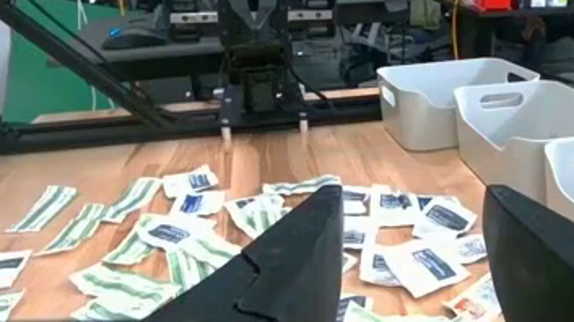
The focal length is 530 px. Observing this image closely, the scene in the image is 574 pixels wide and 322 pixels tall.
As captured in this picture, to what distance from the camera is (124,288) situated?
1.427 ft

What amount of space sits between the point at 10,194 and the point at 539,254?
633mm

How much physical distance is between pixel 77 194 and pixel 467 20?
7.411 feet

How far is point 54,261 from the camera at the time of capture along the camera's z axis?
1.579 feet

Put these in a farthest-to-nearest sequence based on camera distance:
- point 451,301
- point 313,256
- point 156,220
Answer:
1. point 156,220
2. point 451,301
3. point 313,256

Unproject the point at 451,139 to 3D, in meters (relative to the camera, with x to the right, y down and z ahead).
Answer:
(0.206, -0.027, 0.634)

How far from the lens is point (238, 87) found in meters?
0.802

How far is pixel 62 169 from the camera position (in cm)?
67.2

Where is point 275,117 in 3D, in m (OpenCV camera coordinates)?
(-0.013, -0.062, 0.751)

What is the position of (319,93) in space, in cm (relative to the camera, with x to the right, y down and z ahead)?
(5.2, -10.3, 79.4)

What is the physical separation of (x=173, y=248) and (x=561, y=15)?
7.553 ft

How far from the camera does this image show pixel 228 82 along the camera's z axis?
0.793 metres

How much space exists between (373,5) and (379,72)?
44.6cm

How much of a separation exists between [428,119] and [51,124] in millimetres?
524

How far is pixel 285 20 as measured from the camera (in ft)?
1.828

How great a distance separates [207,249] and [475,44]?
2.354 meters

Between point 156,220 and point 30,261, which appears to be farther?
point 156,220

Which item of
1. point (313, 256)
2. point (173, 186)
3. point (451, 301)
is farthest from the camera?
point (173, 186)

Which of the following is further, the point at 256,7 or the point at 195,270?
the point at 256,7

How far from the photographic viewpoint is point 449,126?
0.627m

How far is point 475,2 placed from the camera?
2296mm

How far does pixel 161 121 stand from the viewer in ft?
2.482

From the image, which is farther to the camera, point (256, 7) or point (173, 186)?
point (173, 186)
